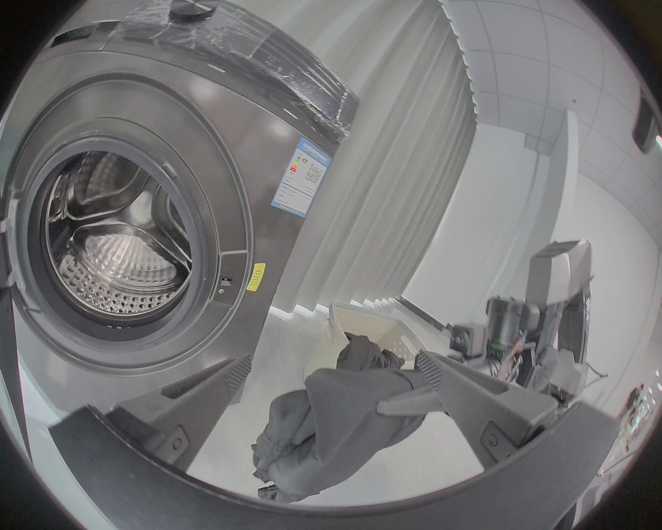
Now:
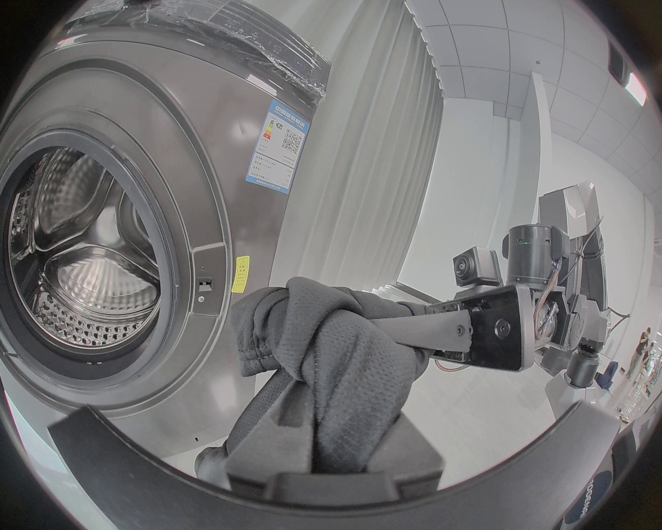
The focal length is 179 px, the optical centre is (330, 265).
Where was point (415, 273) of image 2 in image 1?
[421, 292]
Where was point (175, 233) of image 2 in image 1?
[209, 239]
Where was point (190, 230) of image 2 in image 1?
[221, 237]
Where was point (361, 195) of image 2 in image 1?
[378, 210]
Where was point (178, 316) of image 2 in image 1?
[199, 302]
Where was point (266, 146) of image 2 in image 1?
[291, 178]
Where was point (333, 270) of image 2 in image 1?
[340, 276]
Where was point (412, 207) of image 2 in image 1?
[428, 227]
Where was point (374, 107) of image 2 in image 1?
[404, 126]
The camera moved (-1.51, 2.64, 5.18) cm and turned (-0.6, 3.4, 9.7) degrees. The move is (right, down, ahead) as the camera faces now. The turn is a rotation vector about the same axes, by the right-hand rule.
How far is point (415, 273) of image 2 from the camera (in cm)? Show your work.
Same point in image 1: (421, 292)
Lens distortion: small
With the camera's turn undone = (421, 292) rotated by (0.6, -3.4, -9.7) degrees = (411, 275)
Shift in x = 411 - 415 = -4 px, too small to triangulate
Estimated depth ~ 222.5 cm
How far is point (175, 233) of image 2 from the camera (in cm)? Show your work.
Same point in image 1: (209, 239)
Lens distortion: too large to triangulate
Estimated depth ~ 15.7 cm
